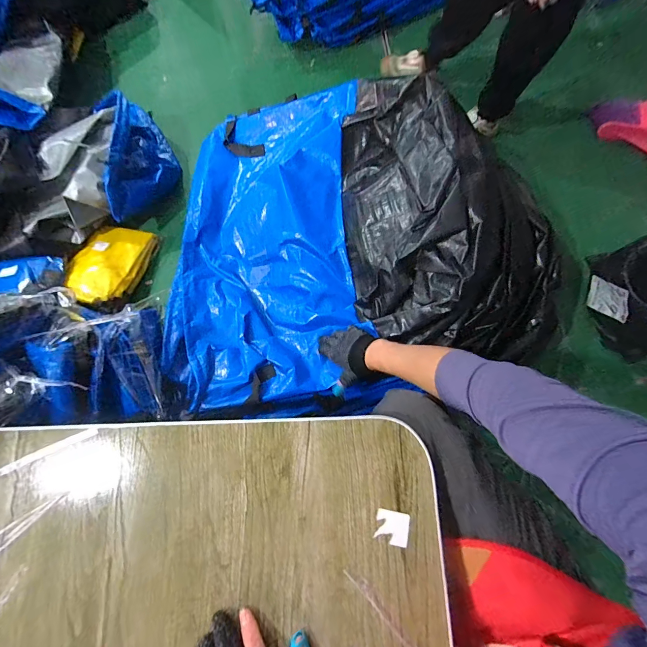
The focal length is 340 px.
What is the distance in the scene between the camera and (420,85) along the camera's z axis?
0.64 m

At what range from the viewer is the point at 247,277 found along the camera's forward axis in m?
0.84

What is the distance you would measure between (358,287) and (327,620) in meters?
0.56

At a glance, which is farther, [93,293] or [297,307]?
[93,293]

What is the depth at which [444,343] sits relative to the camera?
647mm

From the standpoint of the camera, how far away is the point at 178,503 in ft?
1.23

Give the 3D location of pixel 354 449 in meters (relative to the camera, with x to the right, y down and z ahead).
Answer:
(0.034, 0.138, 0.374)

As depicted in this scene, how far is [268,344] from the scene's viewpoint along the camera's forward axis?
2.403ft

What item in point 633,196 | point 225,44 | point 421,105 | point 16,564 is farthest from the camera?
point 225,44

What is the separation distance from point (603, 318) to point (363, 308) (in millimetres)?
588

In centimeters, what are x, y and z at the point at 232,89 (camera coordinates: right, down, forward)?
(-32.1, -82.8, 118.6)

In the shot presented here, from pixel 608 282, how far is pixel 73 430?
3.396 ft

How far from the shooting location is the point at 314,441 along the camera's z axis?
1.246ft

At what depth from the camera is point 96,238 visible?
0.95 metres

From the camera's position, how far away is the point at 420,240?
61.8 centimetres

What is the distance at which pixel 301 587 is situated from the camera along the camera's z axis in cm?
34.3

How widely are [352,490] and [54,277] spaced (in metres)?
0.93

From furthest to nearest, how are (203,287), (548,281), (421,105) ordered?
(203,287) > (548,281) > (421,105)

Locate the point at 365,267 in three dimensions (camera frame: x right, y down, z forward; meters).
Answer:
(0.089, -0.121, 0.722)

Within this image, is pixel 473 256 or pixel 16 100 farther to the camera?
pixel 16 100

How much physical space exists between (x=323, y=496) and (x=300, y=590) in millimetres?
87

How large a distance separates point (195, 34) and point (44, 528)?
5.140ft
